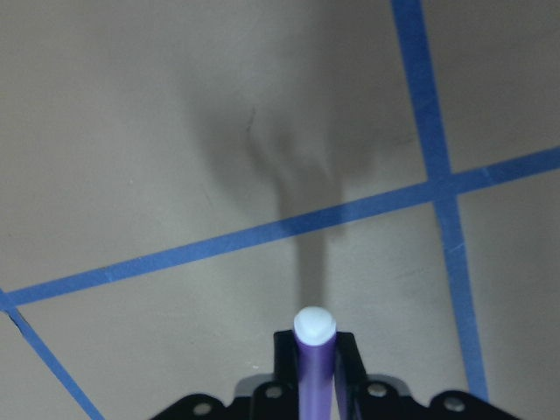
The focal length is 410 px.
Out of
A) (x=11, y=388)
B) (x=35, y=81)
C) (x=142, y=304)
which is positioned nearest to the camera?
(x=35, y=81)

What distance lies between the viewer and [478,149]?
6.60 inches

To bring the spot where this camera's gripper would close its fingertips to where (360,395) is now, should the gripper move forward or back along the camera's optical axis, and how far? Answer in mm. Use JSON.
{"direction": "back", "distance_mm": 52}

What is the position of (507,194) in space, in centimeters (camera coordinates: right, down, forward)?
(9.8, -0.7, 17.6)

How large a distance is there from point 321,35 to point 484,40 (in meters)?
0.06

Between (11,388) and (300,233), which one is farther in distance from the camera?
(11,388)

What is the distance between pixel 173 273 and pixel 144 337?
52 mm

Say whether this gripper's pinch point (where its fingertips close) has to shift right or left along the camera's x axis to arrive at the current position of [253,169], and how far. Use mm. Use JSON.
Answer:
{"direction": "left", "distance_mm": 25}

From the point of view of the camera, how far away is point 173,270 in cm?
21.1

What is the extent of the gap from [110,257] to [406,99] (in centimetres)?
16.2

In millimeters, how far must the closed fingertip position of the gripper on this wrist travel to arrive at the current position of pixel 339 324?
61

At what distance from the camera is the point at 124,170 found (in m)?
0.19

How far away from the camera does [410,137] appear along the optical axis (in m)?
0.17

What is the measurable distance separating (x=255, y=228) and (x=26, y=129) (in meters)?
0.11

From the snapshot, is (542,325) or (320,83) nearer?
(320,83)

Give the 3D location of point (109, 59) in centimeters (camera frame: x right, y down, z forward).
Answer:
(-6.9, -6.1, 16.3)

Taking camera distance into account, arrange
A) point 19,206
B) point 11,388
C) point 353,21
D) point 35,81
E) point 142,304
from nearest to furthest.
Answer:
point 353,21 < point 35,81 < point 19,206 < point 142,304 < point 11,388

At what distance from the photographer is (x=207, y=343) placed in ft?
0.76

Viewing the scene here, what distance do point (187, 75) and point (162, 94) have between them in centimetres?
1.4

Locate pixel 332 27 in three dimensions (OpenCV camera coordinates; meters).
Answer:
(0.019, -0.068, 0.150)

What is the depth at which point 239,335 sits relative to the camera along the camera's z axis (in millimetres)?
228

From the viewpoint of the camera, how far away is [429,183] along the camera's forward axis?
0.18 metres

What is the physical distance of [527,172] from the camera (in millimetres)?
171

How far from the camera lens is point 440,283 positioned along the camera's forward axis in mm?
200

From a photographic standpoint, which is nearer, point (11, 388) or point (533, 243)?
point (533, 243)

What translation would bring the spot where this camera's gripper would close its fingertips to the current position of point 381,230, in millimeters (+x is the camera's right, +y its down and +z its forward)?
(34, -49, 29)

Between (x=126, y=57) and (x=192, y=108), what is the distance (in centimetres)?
3.2
